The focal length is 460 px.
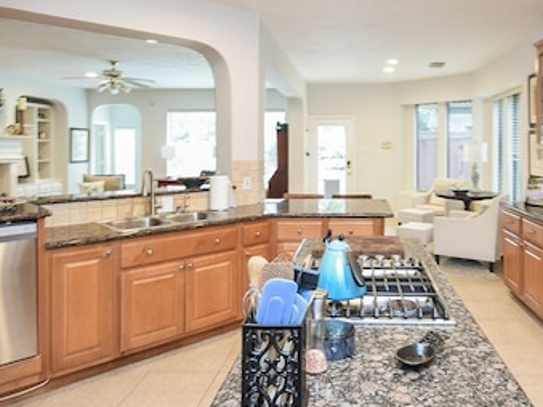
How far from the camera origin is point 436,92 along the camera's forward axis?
750cm

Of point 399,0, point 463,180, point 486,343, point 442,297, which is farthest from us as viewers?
point 463,180

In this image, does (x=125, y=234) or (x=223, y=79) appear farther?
(x=223, y=79)

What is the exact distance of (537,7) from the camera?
3469 millimetres

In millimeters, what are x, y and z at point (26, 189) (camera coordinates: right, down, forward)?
(-3746, -281, 8075)

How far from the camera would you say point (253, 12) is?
401 centimetres

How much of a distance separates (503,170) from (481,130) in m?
0.94

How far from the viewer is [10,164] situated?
25.1 feet

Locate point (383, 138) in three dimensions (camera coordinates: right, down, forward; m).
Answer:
(2.14, -1.23, 8.45)

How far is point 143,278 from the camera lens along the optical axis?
329 centimetres

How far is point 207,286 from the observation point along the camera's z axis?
3556 mm

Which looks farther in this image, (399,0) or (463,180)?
(463,180)

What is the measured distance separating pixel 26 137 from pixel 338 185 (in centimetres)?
518

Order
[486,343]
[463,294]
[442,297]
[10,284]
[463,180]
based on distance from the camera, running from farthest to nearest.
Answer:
1. [463,180]
2. [463,294]
3. [10,284]
4. [442,297]
5. [486,343]

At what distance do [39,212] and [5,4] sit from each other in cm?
132

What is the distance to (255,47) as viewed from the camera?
4.10 meters

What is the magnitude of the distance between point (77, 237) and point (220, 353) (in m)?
1.22

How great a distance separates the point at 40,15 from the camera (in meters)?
3.18

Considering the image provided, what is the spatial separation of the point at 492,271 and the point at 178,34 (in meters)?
4.13

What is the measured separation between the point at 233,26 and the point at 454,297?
315 centimetres

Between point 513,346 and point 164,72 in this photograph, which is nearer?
point 513,346

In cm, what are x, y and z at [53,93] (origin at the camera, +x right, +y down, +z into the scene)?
(-377, -200, 882)

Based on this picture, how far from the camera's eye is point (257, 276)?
4.55ft
